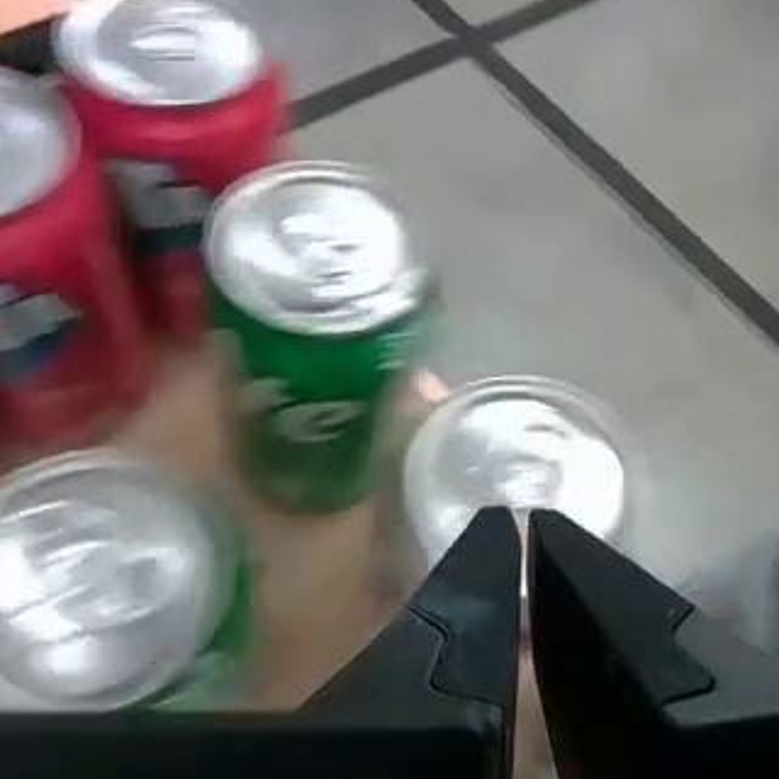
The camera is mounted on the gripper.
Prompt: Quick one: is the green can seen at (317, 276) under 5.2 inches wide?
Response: Yes.

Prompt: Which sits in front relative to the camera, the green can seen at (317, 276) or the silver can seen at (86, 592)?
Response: The silver can.

